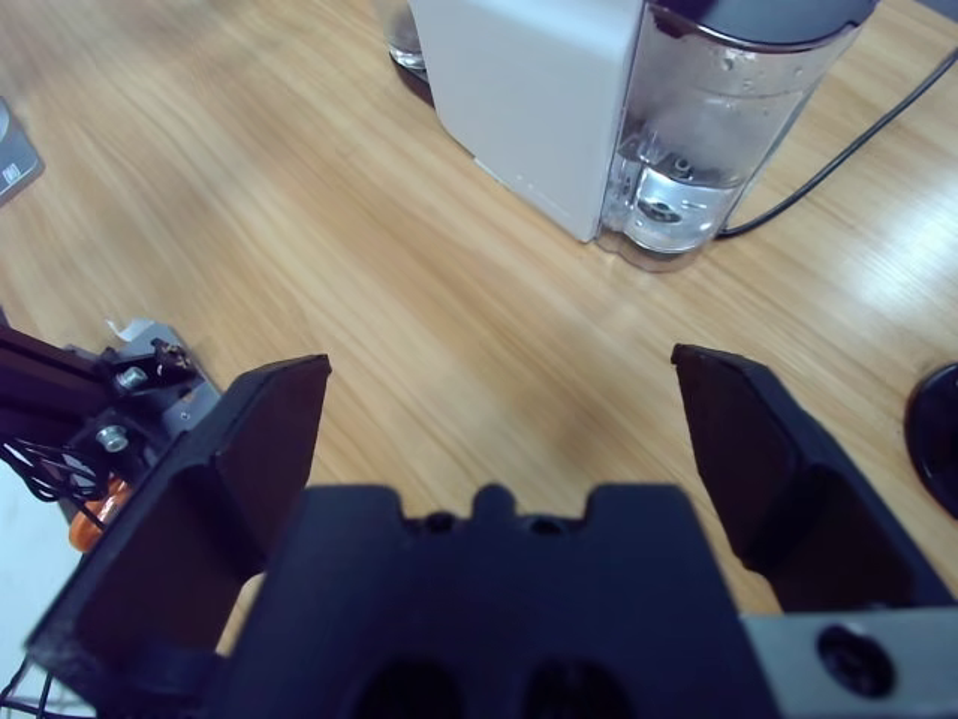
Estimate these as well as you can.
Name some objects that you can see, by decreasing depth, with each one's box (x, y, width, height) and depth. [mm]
1. white coffee machine: [374, 0, 503, 270], 224 mm
2. black round object: [817, 626, 78, 72], 46 mm

